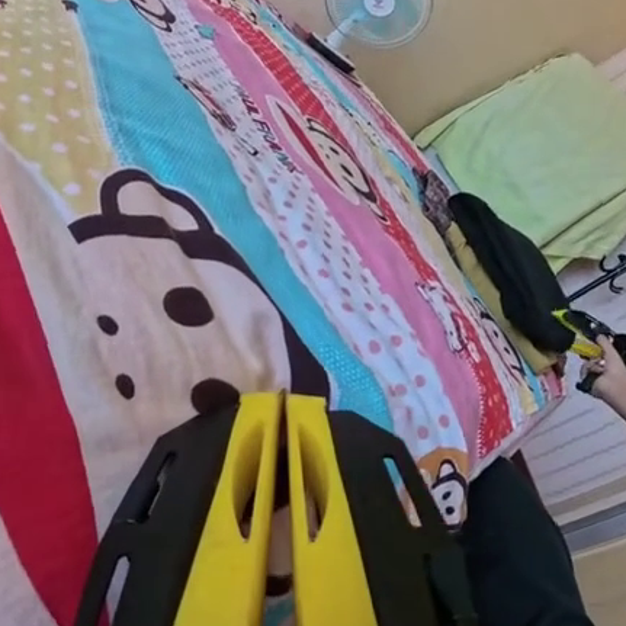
Query: Could you estimate how far the point at (x=205, y=372) is from the camera? Report lengths in cm.
Result: Approx. 15.9 centimeters.
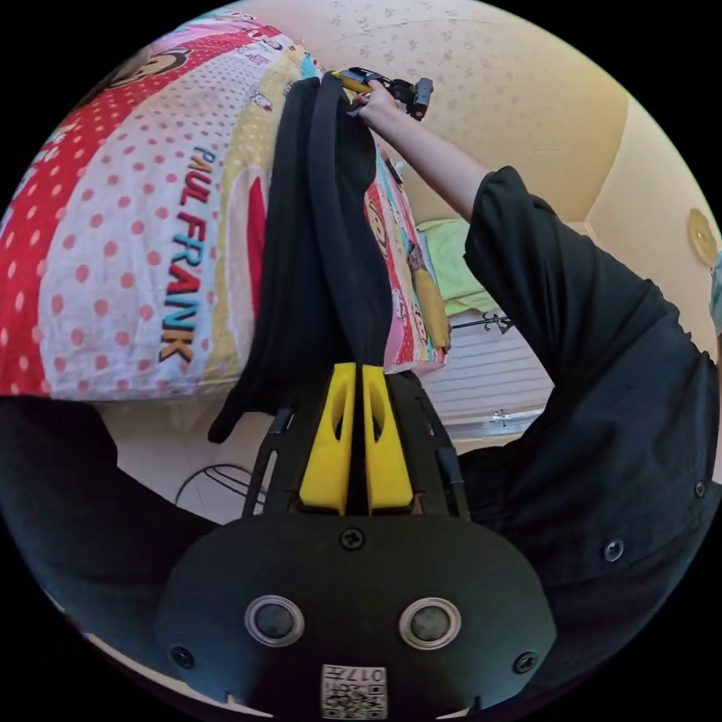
Query: Could you estimate how far the point at (x=210, y=357) is from the camera? Report lengths in cm.
Result: Approx. 14.6 centimeters.
